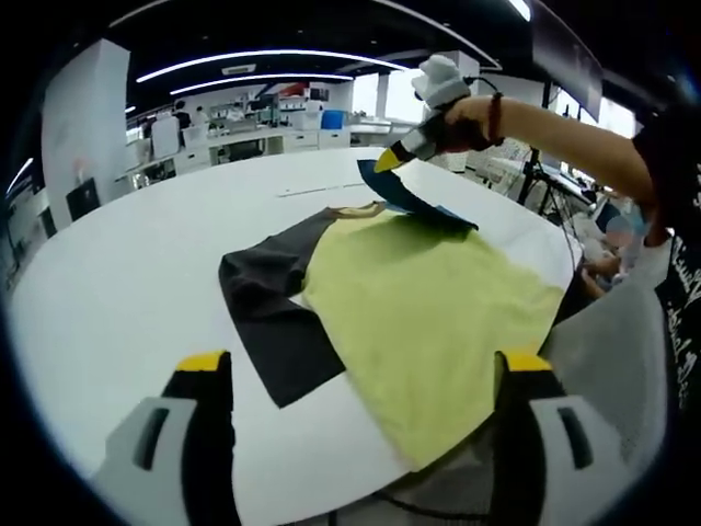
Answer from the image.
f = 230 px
So how far away from us is the spot at (505, 311) in this picture? Looks like 0.9 feet.
Work out how far the spot at (505, 311) is from the spot at (500, 391). Close to 0.8 feet.
Please give distance of the spot at (174, 156) from the spot at (233, 159). 4.2 feet
Camera distance of the spot at (233, 159)? It's roughly 8.9 feet from the lens.
I want to know how far the spot at (244, 343) is from the camera. 0.7 feet from the camera.
What's the distance from my viewpoint to the spot at (174, 156)? Roughly 5.0 feet.
the camera and the spot at (390, 109) more than 12 feet apart? Yes
